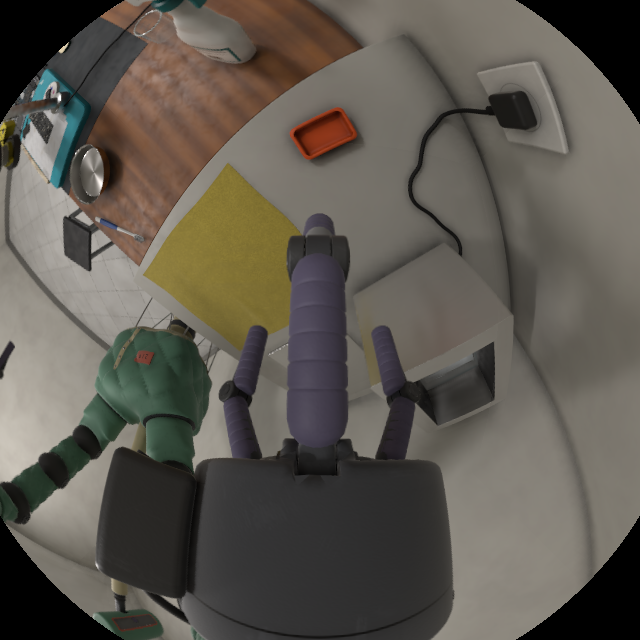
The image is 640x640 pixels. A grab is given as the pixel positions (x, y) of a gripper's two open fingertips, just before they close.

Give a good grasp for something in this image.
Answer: [[309, 111], [336, 156]]

